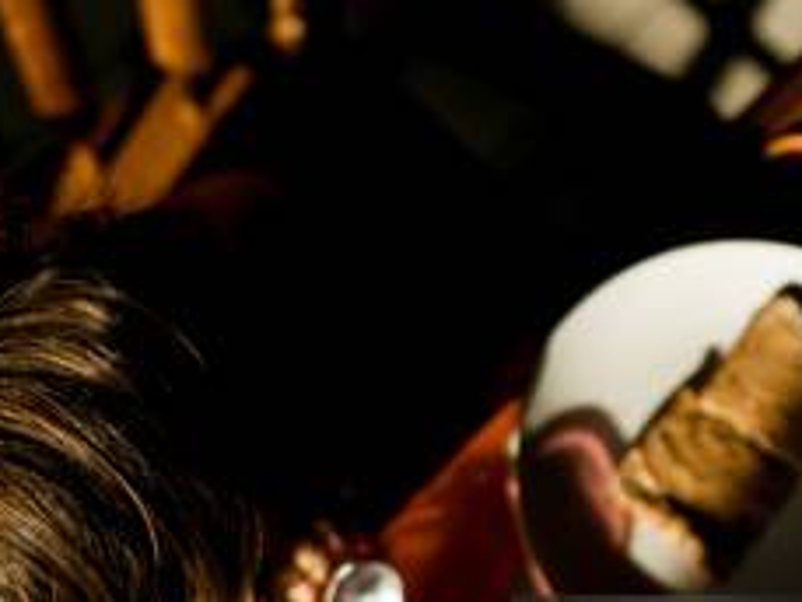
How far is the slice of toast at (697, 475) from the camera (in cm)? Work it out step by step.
Edges: (645, 433), (762, 537)
True span ≈ 8.4 cm
Span in the image = √((762 - 645)² + (537 - 433)²) = 157 px
Focal length ≈ 1380 px
Depth = focal length × true span / span in the image = 1380 × 8.4 / 157 = 73.8 cm
